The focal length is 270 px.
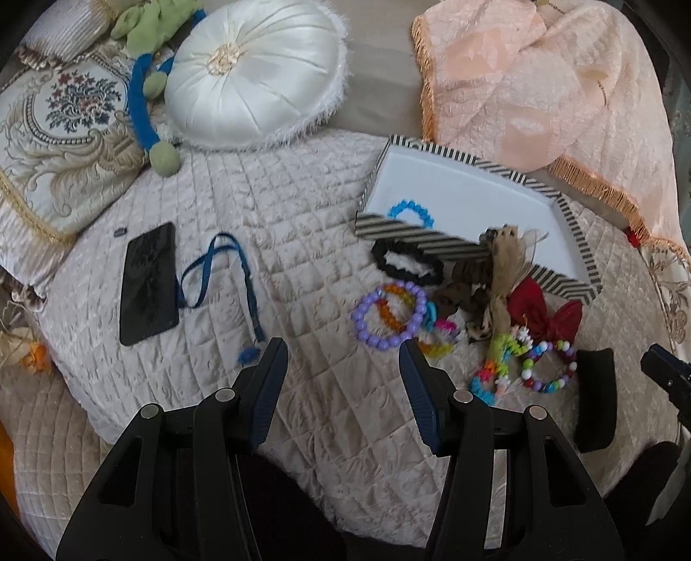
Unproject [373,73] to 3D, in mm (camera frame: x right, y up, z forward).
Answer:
(65, 432, 421)

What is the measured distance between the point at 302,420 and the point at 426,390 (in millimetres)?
130

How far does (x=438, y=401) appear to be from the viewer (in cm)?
7.6

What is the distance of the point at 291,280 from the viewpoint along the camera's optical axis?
25.1 centimetres

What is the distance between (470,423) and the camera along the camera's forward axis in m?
0.063

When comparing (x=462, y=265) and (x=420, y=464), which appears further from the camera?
(x=462, y=265)

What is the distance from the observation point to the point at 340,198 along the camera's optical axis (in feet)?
1.113

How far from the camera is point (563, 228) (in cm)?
32.5

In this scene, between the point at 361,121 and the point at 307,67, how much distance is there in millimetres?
205

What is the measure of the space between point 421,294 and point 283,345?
0.478 feet

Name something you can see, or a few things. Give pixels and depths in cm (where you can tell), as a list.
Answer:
- red bow (543, 319): 20.5 cm
- white round cushion (255, 71): 32.9 cm
- blue lanyard (249, 282): 23.3 cm
- embroidered pillow (65, 130)
- black phone (149, 283): 23.6 cm
- purple bead bracelet (387, 319)

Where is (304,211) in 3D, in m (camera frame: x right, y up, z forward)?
(-0.046, 0.088, 0.318)

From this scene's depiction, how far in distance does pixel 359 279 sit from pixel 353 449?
6.04 inches

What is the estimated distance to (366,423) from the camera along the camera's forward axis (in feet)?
0.581

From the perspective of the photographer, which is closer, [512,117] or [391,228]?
[391,228]

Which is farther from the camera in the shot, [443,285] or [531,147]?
[531,147]

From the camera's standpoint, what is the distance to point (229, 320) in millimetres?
221

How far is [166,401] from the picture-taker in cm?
18.2
